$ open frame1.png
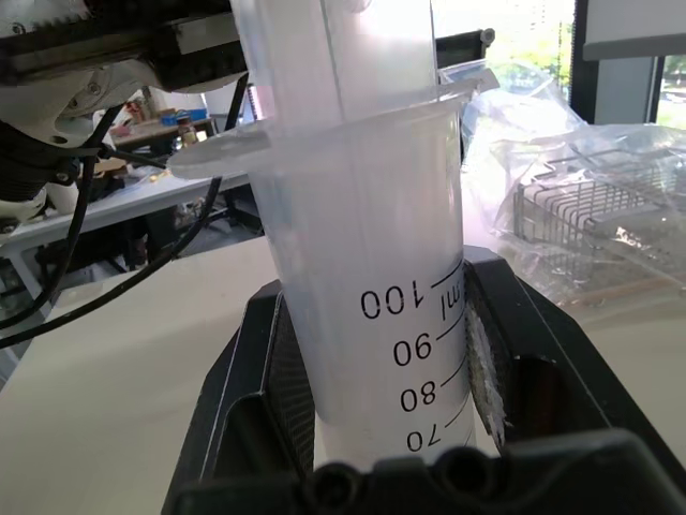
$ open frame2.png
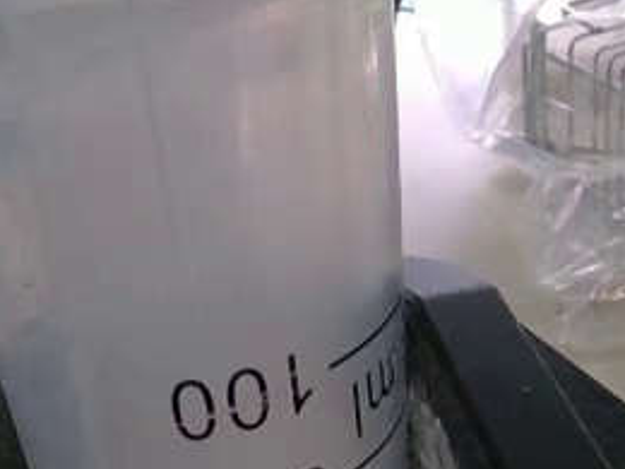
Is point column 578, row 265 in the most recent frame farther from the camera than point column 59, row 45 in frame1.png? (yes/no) Yes.
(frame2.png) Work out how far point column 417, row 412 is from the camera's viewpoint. Around 8.2 cm.
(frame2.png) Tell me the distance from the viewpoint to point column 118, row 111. Around 6.2 cm.
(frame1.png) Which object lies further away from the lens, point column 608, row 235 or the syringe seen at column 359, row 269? Point column 608, row 235.
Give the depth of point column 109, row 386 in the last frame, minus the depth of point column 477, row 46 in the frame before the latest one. -78.2 cm.
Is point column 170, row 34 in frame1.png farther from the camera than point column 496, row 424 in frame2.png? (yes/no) Yes.
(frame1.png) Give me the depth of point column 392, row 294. Around 6.9 cm.
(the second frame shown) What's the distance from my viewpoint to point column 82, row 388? Around 6.9 cm.
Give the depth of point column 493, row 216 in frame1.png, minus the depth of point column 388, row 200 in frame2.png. 39.9 cm.
